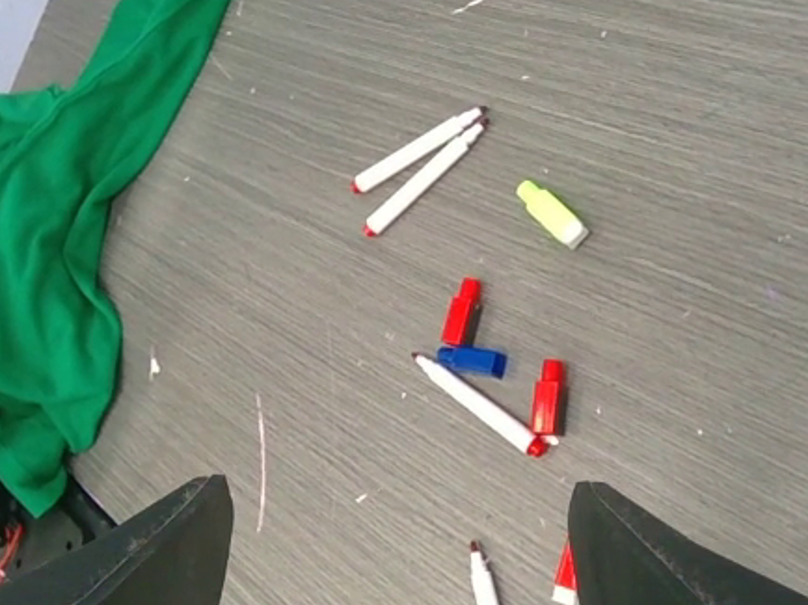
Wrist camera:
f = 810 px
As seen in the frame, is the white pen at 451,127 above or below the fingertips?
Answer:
above
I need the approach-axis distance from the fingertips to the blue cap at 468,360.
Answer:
177 millimetres
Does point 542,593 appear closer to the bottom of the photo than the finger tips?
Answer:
yes
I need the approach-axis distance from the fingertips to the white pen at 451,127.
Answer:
292 millimetres
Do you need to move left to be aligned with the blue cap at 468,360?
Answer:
no
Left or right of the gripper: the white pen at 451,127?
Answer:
right
